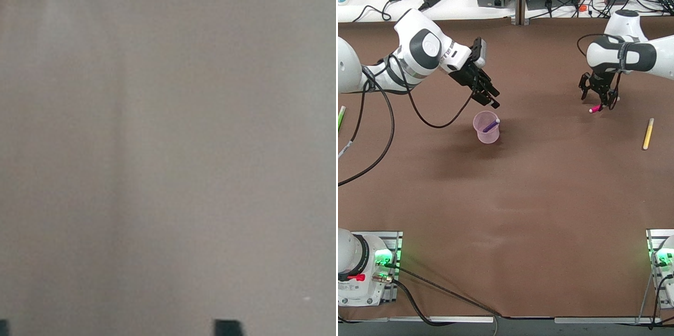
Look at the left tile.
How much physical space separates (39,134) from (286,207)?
18.8 centimetres

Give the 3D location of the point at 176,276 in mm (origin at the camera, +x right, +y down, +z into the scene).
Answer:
(5, 69, 390)

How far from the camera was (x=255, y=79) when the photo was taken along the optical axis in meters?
0.502

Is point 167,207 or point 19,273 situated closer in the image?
point 19,273

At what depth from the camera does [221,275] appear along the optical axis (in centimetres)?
40.3

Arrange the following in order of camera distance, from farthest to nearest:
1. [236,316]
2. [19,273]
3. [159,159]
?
[159,159] → [236,316] → [19,273]

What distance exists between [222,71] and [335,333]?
0.217 meters

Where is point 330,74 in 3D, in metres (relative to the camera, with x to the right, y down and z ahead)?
(0.147, -0.085, 0.542)

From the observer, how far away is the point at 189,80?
0.472m

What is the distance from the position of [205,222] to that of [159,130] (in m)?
0.076

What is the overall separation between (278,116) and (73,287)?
22.8 centimetres

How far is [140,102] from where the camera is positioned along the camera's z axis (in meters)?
0.444

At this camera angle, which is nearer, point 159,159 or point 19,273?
point 19,273

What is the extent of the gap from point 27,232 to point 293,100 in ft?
0.843

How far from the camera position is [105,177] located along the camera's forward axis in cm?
40.3

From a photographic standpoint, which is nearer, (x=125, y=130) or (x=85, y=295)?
(x=85, y=295)

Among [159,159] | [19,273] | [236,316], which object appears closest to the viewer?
[19,273]

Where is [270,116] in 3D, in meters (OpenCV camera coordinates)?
(0.083, -0.043, 0.489)

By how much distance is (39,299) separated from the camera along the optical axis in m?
0.350

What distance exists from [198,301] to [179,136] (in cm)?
12.2

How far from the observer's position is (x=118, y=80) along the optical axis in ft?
1.462

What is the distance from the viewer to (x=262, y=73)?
1.670 feet

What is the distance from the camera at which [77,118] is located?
41.7 centimetres
